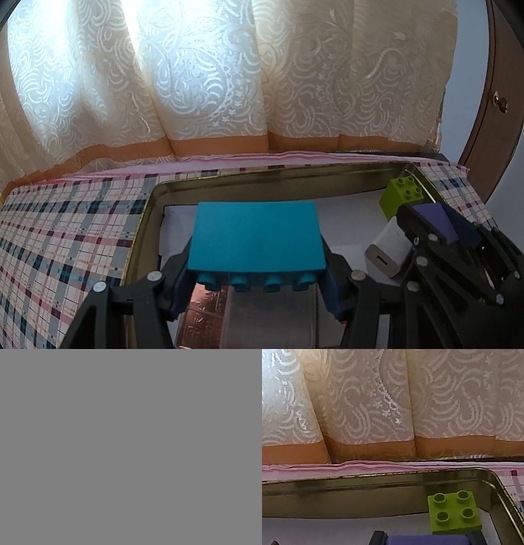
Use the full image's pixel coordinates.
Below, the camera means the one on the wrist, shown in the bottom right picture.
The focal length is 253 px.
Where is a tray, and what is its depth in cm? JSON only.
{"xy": [522, 531], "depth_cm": 14.6}
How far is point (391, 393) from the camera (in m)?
0.242
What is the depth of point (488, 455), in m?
0.298
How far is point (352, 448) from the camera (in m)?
0.281
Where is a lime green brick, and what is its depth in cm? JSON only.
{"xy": [456, 513], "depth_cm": 15.9}
